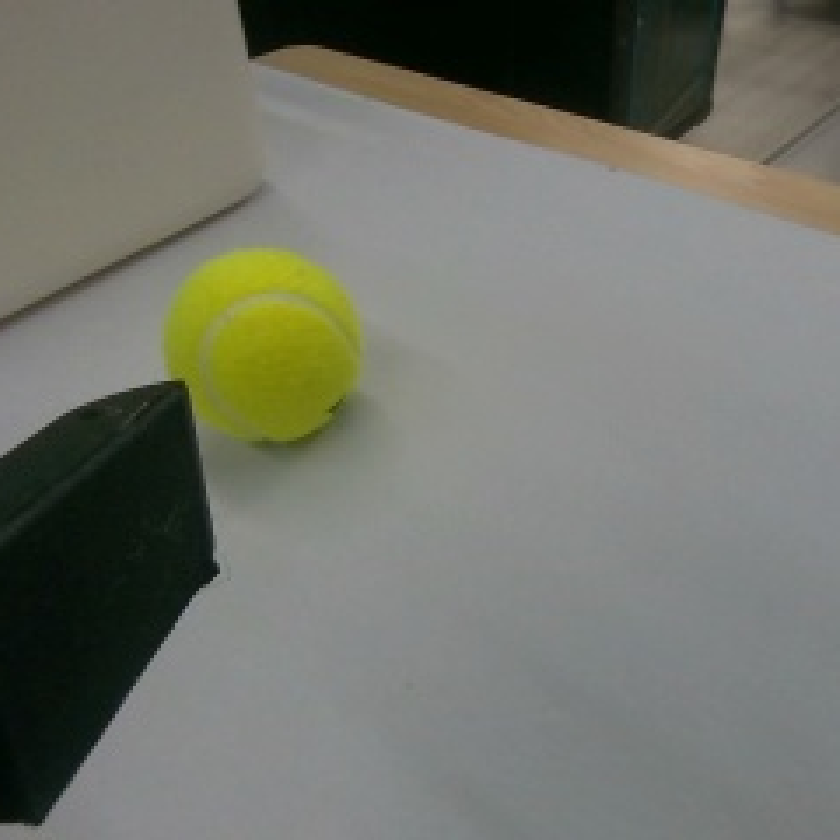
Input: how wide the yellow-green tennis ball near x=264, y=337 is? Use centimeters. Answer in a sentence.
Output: In reality, the yellow-green tennis ball near x=264, y=337 is 6.2cm wide.
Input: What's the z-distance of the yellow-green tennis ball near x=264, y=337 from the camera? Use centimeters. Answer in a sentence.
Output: The camera sees the yellow-green tennis ball near x=264, y=337 at a depth of 23.8cm.
